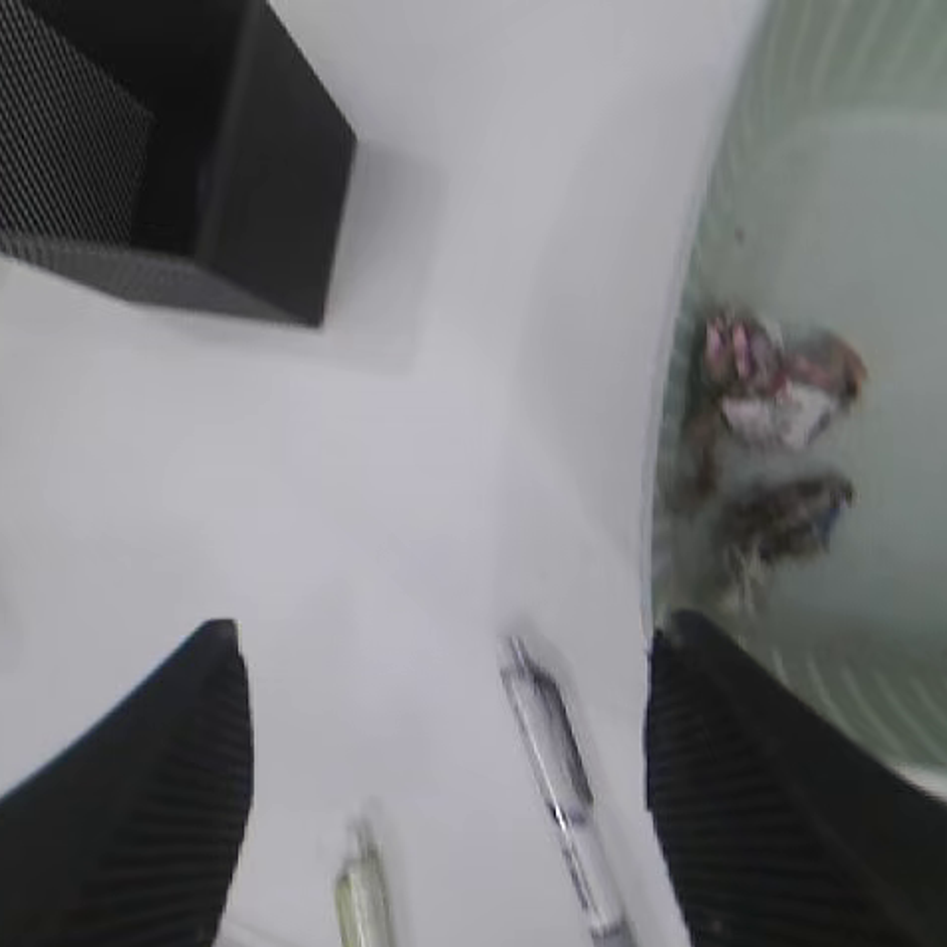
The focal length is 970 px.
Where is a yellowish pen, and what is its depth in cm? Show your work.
Pixel: (360, 904)
Edge pixels: (335, 890), (386, 883)
Size in the image = √((386 - 335)² + (890 - 883)²) = 51 px
Real size ≈ 1.6 cm
Depth = focal length × real size / size in the image = 970 × 1.6 / 51 = 30.4 cm
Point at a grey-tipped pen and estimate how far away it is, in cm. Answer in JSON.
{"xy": [564, 795], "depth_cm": 29.8}
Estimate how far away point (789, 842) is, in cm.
7.7
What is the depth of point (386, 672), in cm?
31.6
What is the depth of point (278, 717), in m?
0.320
